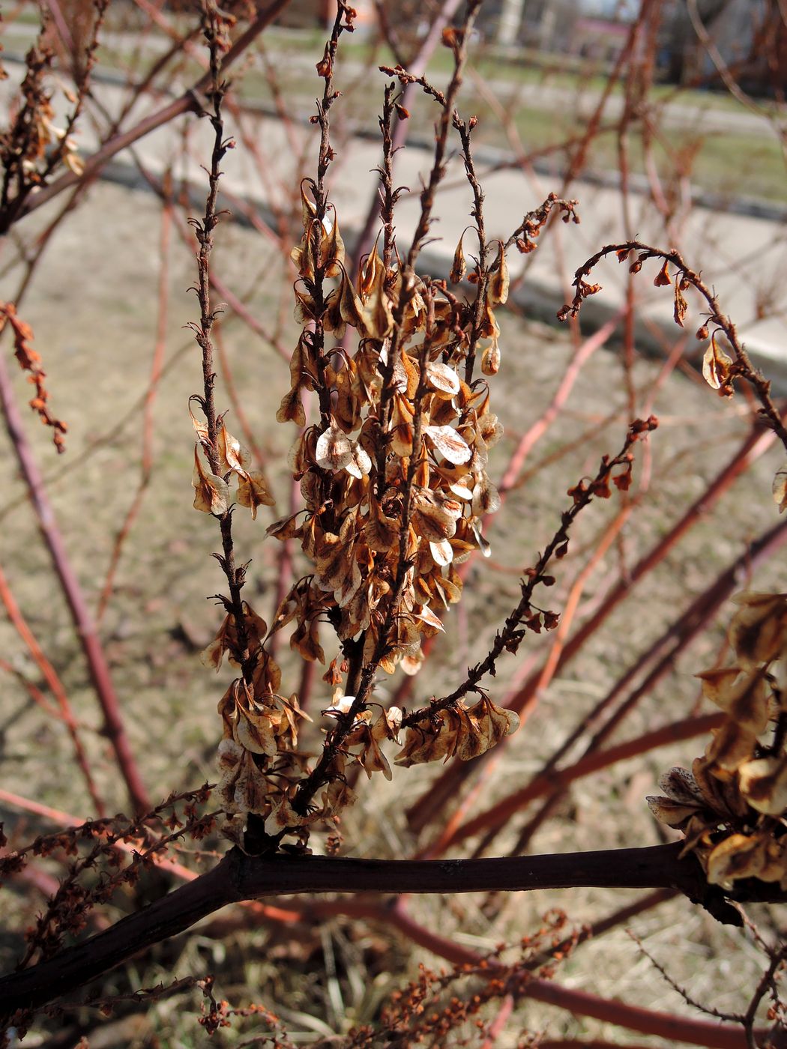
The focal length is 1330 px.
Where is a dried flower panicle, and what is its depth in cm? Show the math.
Pixel: (367, 515)
Endpoints: (304, 835), (399, 264)
Apparent span = sqrt((399 - 304)**2 + (835 - 264)**2) = 579 px
Actual span ~ 7.0 cm
Distance = focal length * actual span / apparent span = 1330 * 7.0 / 579 = 16.1 cm
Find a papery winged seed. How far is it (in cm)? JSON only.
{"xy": [209, 489], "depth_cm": 16.2}
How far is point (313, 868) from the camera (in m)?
0.166
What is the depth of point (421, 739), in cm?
16.8
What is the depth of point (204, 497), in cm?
16.2
